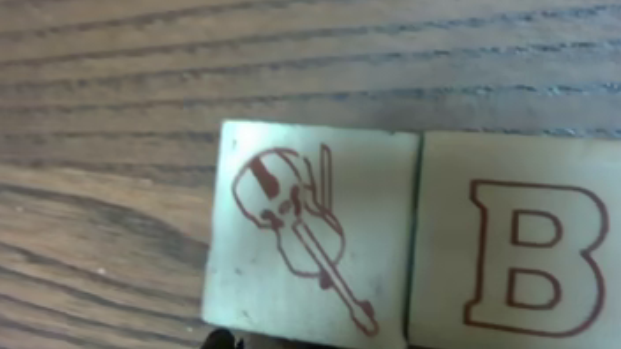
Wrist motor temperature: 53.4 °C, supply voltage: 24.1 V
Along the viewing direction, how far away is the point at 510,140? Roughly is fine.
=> 0.08 m
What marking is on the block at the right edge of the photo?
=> It has a reddish-brown outline of the capital letter B.
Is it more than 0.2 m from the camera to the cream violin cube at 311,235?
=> Nope
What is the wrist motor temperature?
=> The wrist motor temperature is 53.4 °C.
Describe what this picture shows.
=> Two pale blocks sit side by side on a brown wood-grain surface, one with a drawing of a violin and bow and the other with a letter.
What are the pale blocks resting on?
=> A wood-grain surface
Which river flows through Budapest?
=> The Danube
